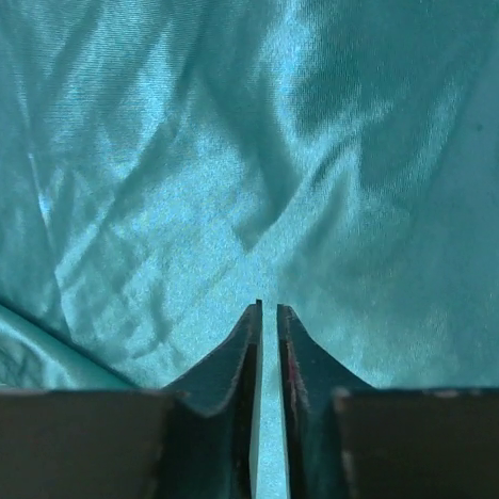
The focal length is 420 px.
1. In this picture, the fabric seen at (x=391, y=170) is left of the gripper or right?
right
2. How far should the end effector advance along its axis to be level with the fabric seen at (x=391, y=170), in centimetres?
3.7
